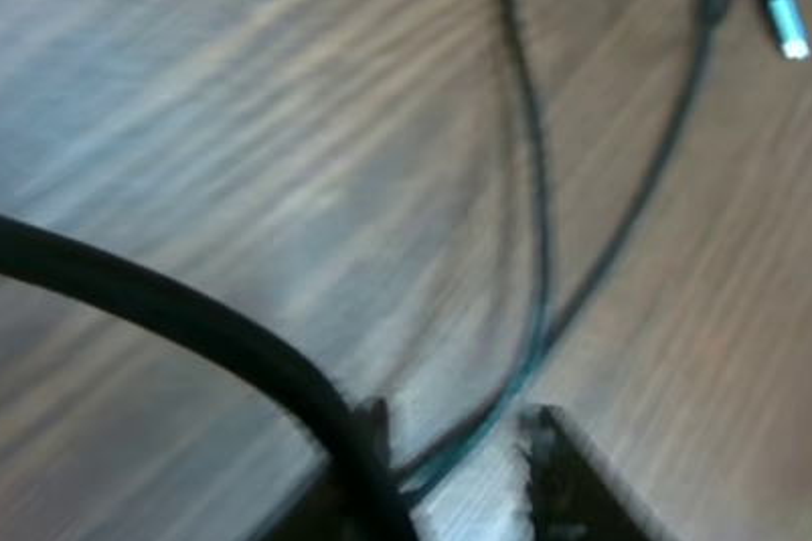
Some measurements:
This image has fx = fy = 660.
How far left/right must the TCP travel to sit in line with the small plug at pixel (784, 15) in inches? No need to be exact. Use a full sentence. Centering the tool tip on the small plug at pixel (784, 15) calls for a sideways translation of 5 inches to the right.
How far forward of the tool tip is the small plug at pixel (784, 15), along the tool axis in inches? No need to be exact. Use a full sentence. Ignoring sideways offset, the small plug at pixel (784, 15) is ahead of the fingertips along the tool axis by 9 inches.
